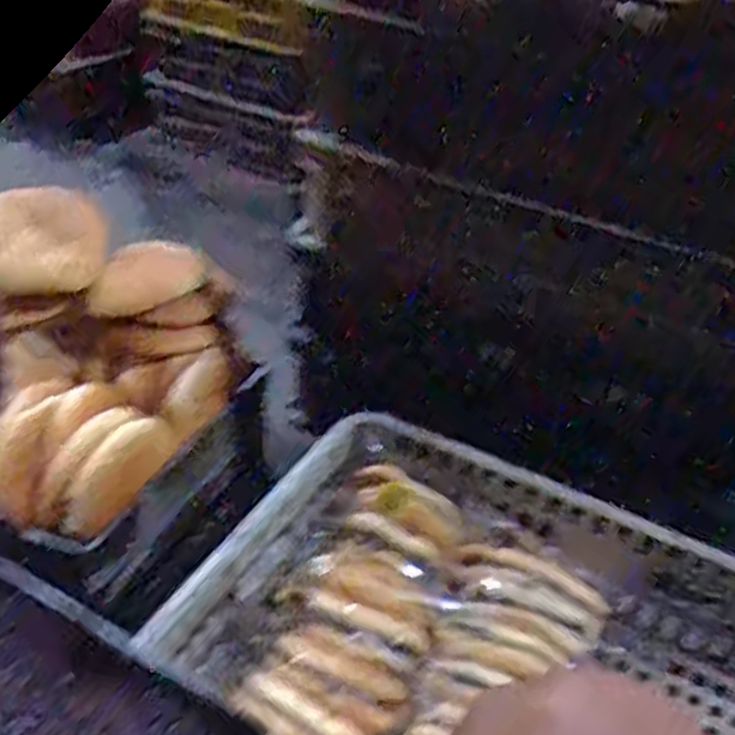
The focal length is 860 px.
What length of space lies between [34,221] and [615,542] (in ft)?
2.301

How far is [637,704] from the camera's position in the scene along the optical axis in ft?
2.829

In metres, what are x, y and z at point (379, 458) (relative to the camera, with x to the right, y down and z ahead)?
(0.013, 0.102, 0.965)

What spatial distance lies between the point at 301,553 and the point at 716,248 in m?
0.514

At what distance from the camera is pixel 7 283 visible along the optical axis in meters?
0.903

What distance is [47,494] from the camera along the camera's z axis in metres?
0.800

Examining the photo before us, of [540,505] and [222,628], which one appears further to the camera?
[540,505]

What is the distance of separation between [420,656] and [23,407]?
0.441 meters

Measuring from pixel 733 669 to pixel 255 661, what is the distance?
47.9 centimetres

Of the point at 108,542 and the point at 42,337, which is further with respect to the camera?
the point at 42,337

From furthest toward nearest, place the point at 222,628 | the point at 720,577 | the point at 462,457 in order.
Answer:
the point at 462,457, the point at 720,577, the point at 222,628

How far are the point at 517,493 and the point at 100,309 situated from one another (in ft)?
1.621

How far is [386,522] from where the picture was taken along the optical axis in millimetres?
917

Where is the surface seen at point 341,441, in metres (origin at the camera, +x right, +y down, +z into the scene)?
(-0.030, 0.084, 0.970)

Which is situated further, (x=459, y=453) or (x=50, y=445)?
(x=459, y=453)

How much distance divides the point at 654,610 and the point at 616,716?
0.111 m

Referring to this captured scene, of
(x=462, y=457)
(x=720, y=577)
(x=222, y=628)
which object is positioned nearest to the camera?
(x=222, y=628)

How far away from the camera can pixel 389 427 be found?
97.5cm

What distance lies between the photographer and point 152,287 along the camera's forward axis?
0.938 meters

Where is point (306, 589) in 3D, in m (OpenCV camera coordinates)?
(-0.060, 0.217, 0.841)

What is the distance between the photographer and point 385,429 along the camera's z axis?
3.196 ft

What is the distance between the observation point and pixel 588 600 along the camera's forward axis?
0.906 metres

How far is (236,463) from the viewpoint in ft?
3.294
